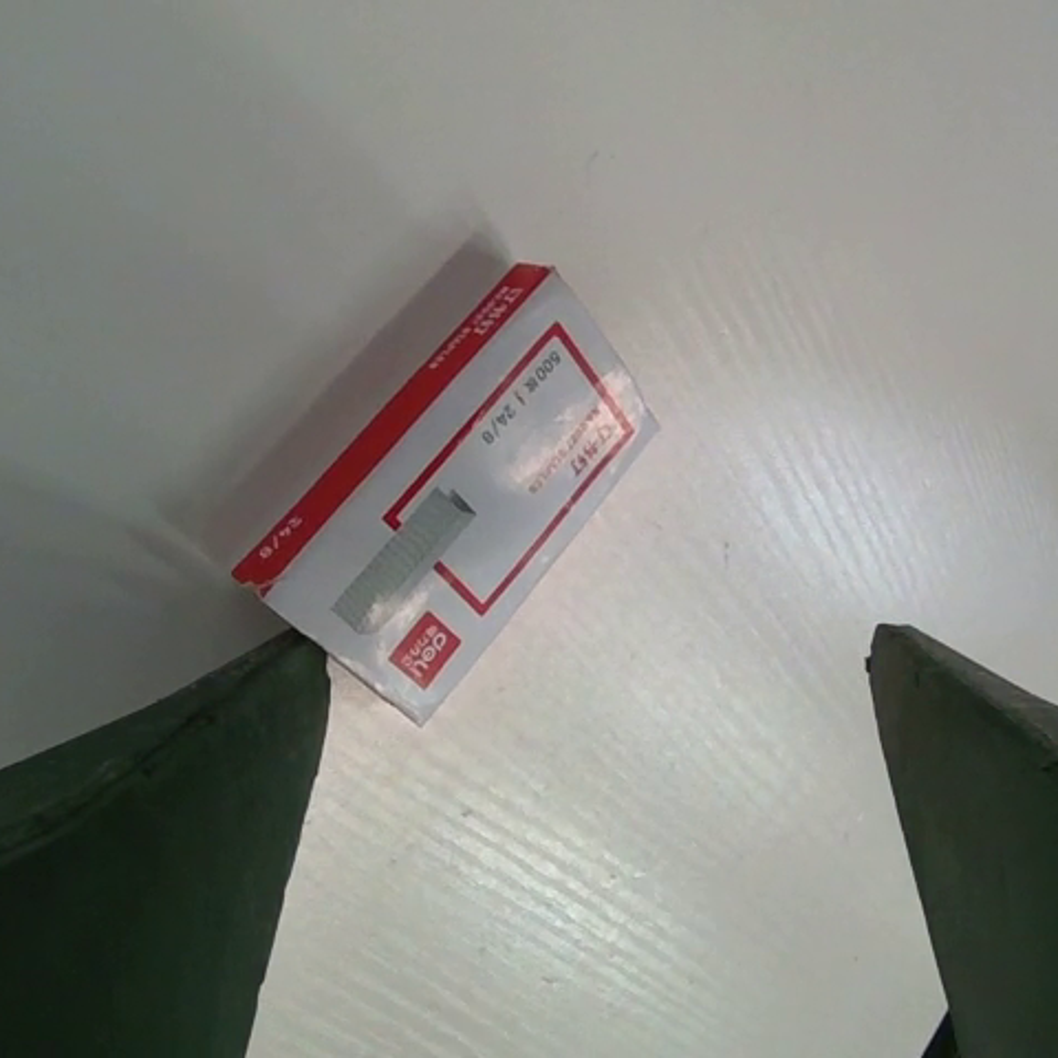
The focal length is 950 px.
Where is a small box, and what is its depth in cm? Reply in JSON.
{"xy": [404, 560], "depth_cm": 14.7}
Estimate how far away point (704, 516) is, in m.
0.21
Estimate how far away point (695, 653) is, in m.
0.22
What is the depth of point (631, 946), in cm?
22.6
